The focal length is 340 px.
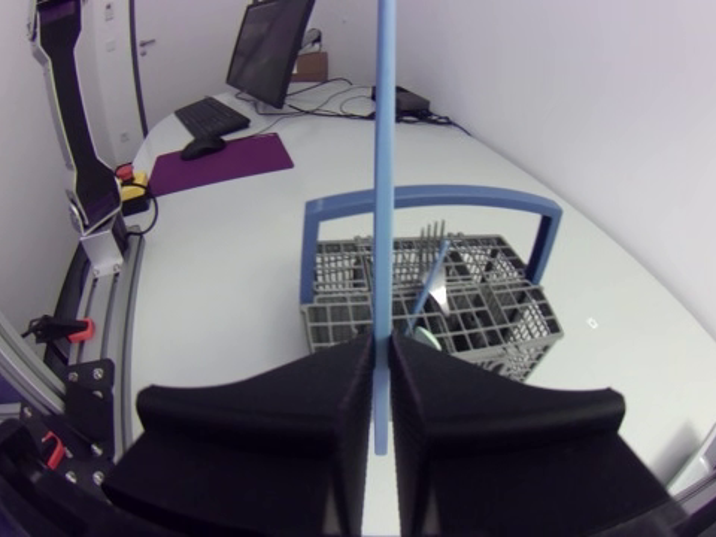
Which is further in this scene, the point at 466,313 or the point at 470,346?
the point at 466,313

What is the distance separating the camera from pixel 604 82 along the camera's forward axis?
1.595ft

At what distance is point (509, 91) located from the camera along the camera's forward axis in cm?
75.6

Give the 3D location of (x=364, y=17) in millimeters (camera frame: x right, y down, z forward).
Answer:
(7, -1248, 1354)

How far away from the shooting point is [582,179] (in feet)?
2.071

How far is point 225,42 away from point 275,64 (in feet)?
5.820

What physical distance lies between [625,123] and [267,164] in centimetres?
78.7

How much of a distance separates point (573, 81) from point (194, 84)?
8.562 ft

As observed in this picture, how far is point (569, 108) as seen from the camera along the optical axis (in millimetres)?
600

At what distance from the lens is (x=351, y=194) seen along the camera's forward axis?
22.3 cm

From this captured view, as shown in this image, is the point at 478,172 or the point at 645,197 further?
the point at 478,172

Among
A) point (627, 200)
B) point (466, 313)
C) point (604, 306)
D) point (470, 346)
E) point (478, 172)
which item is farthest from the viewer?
point (478, 172)

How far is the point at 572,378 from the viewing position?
0.347 meters

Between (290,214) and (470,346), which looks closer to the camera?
(470,346)

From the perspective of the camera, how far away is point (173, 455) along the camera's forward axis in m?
0.038

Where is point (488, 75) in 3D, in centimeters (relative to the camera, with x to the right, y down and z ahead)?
(36.5, -55.2, 80.4)

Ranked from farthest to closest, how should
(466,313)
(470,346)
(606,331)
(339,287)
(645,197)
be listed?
(645,197) → (606,331) → (339,287) → (466,313) → (470,346)

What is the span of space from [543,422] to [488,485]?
11mm

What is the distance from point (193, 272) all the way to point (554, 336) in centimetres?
47.2

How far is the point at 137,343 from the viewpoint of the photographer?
36.8 centimetres

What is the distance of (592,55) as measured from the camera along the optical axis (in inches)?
19.04

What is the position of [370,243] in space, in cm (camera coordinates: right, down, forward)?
(1.3, -2.4, 33.7)

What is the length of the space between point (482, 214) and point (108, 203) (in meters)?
0.639
